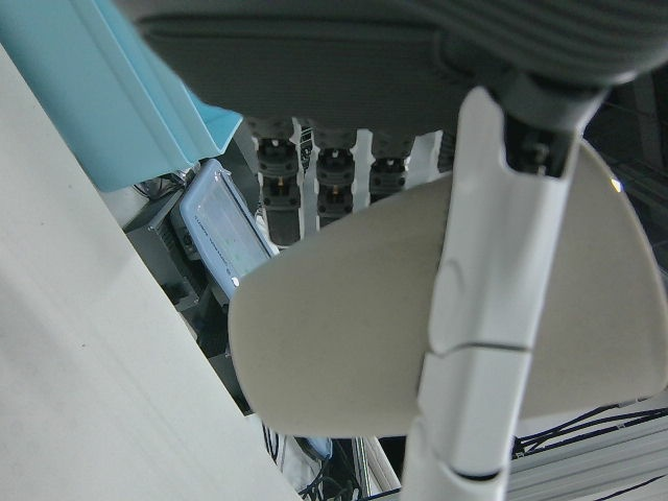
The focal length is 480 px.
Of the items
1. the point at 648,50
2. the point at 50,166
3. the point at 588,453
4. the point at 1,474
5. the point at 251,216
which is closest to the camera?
the point at 648,50

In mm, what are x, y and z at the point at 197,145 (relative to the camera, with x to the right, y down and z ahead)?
(-132, -98, 461)

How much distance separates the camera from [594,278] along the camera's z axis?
0.318 ft

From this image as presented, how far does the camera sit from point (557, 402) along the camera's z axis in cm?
10.3

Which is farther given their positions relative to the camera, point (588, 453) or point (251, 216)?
point (251, 216)

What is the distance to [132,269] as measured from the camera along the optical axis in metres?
0.464

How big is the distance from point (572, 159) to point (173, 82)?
427 millimetres

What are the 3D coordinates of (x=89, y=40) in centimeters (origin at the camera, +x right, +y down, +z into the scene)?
(-21.1, -17.9, 41.3)

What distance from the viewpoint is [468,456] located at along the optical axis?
9.0 cm

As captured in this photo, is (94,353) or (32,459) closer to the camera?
(32,459)

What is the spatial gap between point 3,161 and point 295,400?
35.6 centimetres

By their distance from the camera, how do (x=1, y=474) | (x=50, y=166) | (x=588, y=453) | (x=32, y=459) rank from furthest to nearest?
(x=588, y=453) > (x=50, y=166) > (x=32, y=459) > (x=1, y=474)

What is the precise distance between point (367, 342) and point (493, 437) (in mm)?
33

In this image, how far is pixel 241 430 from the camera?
55.5 centimetres

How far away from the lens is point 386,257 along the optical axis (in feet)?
0.366

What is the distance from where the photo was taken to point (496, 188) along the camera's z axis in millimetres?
77

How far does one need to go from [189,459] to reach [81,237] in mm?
223

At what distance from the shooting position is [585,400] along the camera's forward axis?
10.3 cm

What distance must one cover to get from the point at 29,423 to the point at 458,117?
33.3 cm

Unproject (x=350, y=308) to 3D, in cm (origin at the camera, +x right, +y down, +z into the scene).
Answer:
(0.3, 1.4, 11.2)

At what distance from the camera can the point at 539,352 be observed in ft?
0.328

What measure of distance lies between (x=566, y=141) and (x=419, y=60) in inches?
1.03
